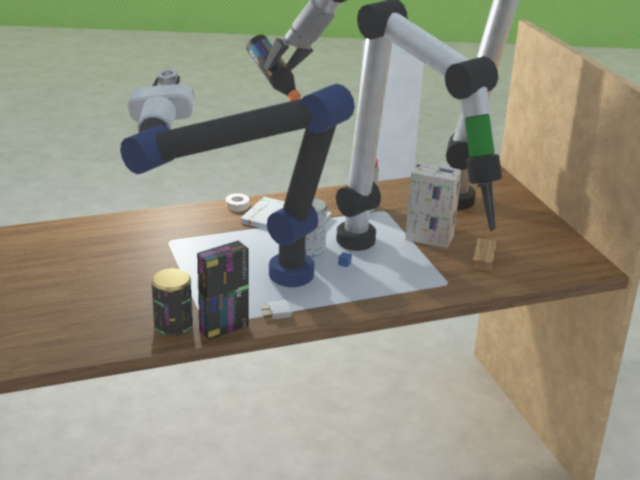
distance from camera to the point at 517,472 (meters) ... 2.45
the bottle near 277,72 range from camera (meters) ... 2.27
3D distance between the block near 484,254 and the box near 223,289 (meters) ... 0.62
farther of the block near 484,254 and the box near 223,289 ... block
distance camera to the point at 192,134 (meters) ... 1.82
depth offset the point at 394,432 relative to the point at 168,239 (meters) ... 0.40
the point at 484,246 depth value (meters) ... 2.15
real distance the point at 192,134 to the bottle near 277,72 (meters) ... 0.51
